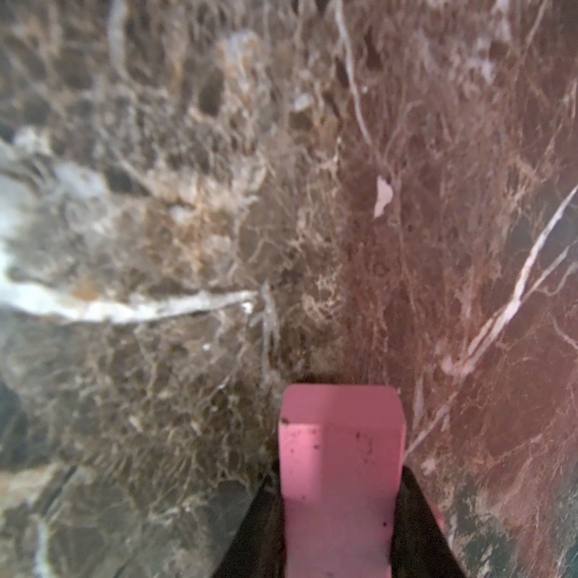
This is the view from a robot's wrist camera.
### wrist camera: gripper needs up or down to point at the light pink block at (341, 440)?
up

